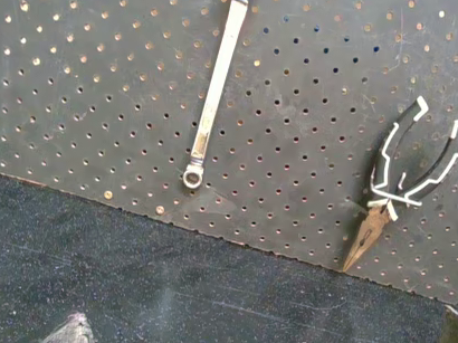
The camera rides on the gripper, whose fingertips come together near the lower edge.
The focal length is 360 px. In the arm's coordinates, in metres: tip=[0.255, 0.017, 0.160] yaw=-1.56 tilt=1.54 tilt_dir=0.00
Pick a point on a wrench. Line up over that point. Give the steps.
Wrench: at (216, 91)
Spot straight below the gripper: below the image
Error right in the image ≈ -0.051 m
Error up in the image ≈ 0.250 m
Image right, in the arm's axes = (cos(yaw), sin(yaw)) = (cos(-1.56), sin(-1.56)) = (0.011, -1.000)
Image up, in the arm's axes = (-sin(yaw), cos(yaw)) = (1.000, 0.011)
Move = error right × image right + error up × image up = -0.051 × (0.011, -1.000) + 0.250 × (1.000, 0.011) = (0.249, 0.054) m
Goal = tip + move = (0.255, 0.017) + (0.249, 0.054) = (0.504, 0.071) m
Distance to move = √(0.249² + 0.054²) = 0.255 m
Lined up to begin with (within 0.02 m)? 0.255 ≥ 0.02, so no
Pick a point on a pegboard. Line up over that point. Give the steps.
Pegboard: at (57, 82)
Spot straight below the gripper: below the image
Error right in the image ≈ -0.189 m
Error up in the image ≈ 0.251 m
Image right, in the arm's axes = (cos(yaw), sin(yaw)) = (cos(-1.56), sin(-1.56)) = (0.011, -1.000)
Image up, in the arm's axes = (-sin(yaw), cos(yaw)) = (1.000, 0.011)
Move = error right × image right + error up × image up = -0.189 × (0.011, -1.000) + 0.251 × (1.000, 0.011) = (0.249, 0.192) m
Goal = tip + move = (0.255, 0.017) + (0.249, 0.192) = (0.504, 0.209) m
Distance to move = √(0.249² + 0.192²) = 0.314 m
Lined up to begin with (within 0.02 m)? 0.314 ≥ 0.02, so no
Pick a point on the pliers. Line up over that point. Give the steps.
Pliers: at (388, 192)
Spot straight below the gripper: below the image
Error right in the image ≈ 0.124 m
Error up in the image ≈ 0.233 m
Image right, in the arm's axes = (cos(yaw), sin(yaw)) = (cos(-1.56), sin(-1.56)) = (0.011, -1.000)
Image up, in the arm's axes = (-sin(yaw), cos(yaw)) = (1.000, 0.011)
Move = error right × image right + error up × image up = 0.124 × (0.011, -1.000) + 0.233 × (1.000, 0.011) = (0.234, -0.121) m
Goal = tip + move = (0.255, 0.017) + (0.234, -0.121) = (0.489, -0.104) m
Distance to move = √(0.234² + (-0.121)²) = 0.263 m
Lined up to begin with (within 0.02 m)? 0.263 ≥ 0.02, so no
